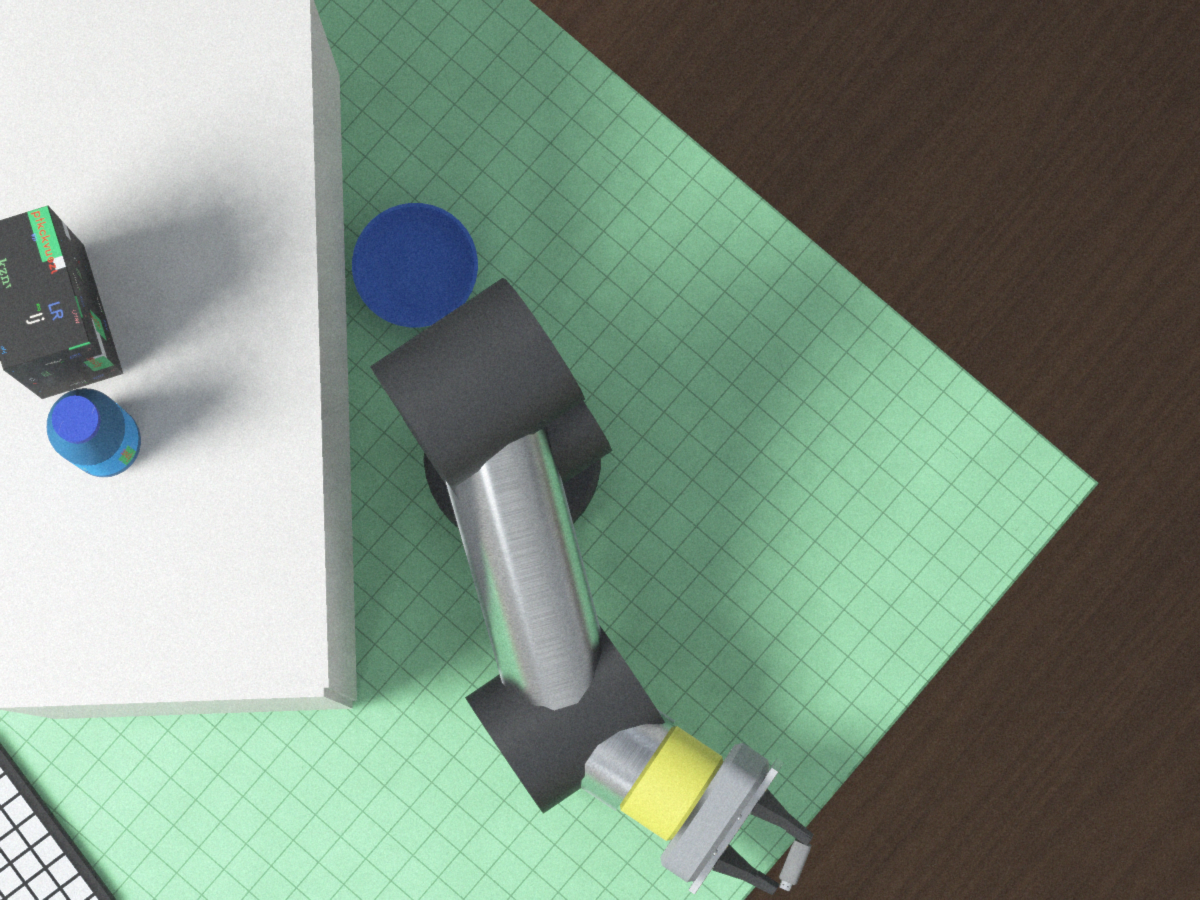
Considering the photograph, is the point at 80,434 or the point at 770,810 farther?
the point at 770,810

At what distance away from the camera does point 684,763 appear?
100.39 inches

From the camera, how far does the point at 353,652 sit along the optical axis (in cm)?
265.4

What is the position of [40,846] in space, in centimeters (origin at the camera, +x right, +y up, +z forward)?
(-42.3, -30.0, 264.7)

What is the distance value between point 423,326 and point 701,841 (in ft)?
1.487

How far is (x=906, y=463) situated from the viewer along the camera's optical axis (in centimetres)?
269.5

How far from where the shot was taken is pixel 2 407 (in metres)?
2.404

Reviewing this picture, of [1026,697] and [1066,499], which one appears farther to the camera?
[1026,697]

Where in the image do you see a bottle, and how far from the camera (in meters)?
(93, 432), 2.263 meters

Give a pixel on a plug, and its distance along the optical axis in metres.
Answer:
(794,864), 2.572 metres

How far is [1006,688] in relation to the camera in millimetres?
3587

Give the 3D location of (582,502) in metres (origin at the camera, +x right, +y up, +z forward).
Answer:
(-0.013, -0.040, 2.657)

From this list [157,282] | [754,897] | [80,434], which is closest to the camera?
[80,434]

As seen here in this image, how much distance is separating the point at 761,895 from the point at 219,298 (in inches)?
53.16

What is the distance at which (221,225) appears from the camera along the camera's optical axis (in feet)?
7.929

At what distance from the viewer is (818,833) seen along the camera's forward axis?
3.571 meters

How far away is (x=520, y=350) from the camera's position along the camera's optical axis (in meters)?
2.391

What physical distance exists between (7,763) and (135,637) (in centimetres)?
31.9

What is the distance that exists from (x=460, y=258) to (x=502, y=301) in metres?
0.304
